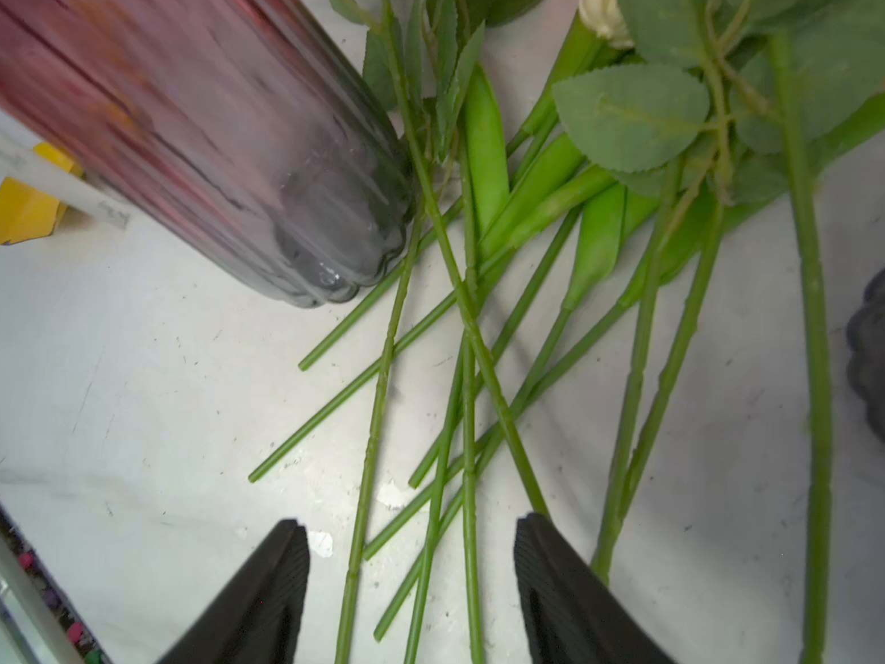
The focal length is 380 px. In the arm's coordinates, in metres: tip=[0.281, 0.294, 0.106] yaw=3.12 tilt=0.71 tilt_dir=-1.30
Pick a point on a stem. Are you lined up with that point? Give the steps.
Stem: pixel (814, 628)
Where the gripper would land, going straight down: (457, 477)
Error right in the image: about 0.130 m
Error up in the image: about -0.044 m
Image right, in the arm's axes = (cos(yaw), sin(yaw)) = (cos(3.12), sin(3.12)) = (-1.000, 0.022)
Image up, in the arm's axes = (-sin(yaw), cos(yaw)) = (-0.022, -1.000)
Move = error right * image right + error up * image up = 0.130 * (-1.000, 0.022) + (-0.044) * (-0.022, -1.000) = (-0.129, 0.047) m
Goal = tip + move = (0.281, 0.294) + (-0.129, 0.047) = (0.152, 0.341) m
Length of the move = sqrt((-0.129)^2 + 0.047^2) = 0.137 m
Lined up (within 0.02 m)? 0.137 >= 0.02, so no
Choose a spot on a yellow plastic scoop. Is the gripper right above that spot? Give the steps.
Yellow plastic scoop: pixel (23, 216)
Where the gripper would land, going straight down: (457, 477)
Error right in the image: about -0.291 m
Error up in the image: about 0.147 m
Image right, in the arm's axes = (cos(yaw), sin(yaw)) = (cos(3.12), sin(3.12)) = (-1.000, 0.022)
Image up, in the arm's axes = (-sin(yaw), cos(yaw)) = (-0.022, -1.000)
Move = error right * image right + error up * image up = -0.291 * (-1.000, 0.022) + 0.147 * (-0.022, -1.000) = (0.288, -0.153) m
Goal = tip + move = (0.281, 0.294) + (0.288, -0.153) = (0.569, 0.141) m
Length of the move = sqrt(0.288^2 + (-0.153)^2) = 0.326 m
Lined up (within 0.02 m)? 0.326 >= 0.02, so no
